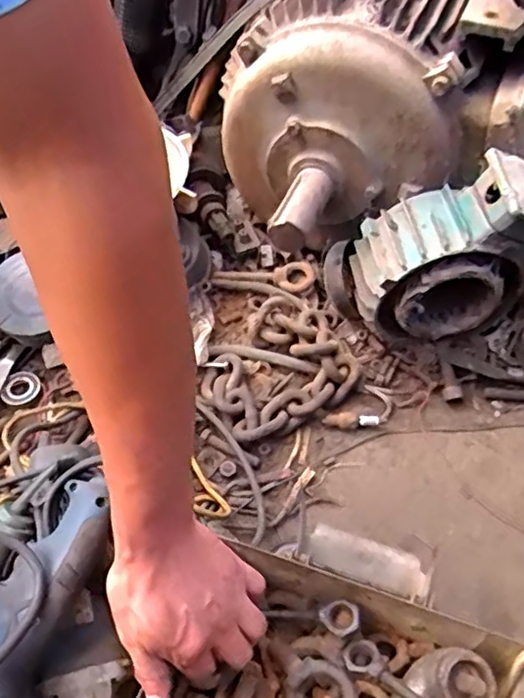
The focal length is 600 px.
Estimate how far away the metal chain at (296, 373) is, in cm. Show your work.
Edge pixels: (203, 403), (320, 310)
Physical span ≈ 19.3 cm
Apparent span = √((320 − 203)² + (403 − 310)²) = 149 px
Depth = focal length × physical span / apparent span = 600 × 19.3 / 149 = 77.7 cm
